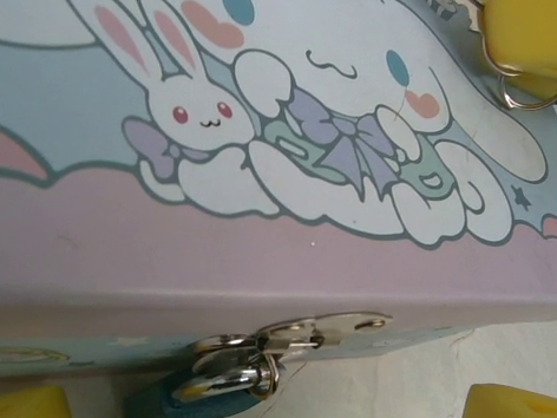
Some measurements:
estimated 3D distance, point (491, 54) to point (59, 168) ... 9 centimetres
estimated 3D distance, point (450, 21) to point (355, 137) ... 6 centimetres
estimated 3D distance, point (537, 377) to point (519, 232) ... 15 centimetres
point (59, 168) camera distance ... 4 centimetres
depth to point (257, 343) ... 7 centimetres
point (491, 54) depth value ... 10 centimetres
depth at point (450, 21) ... 11 centimetres
depth of point (519, 232) ... 9 centimetres
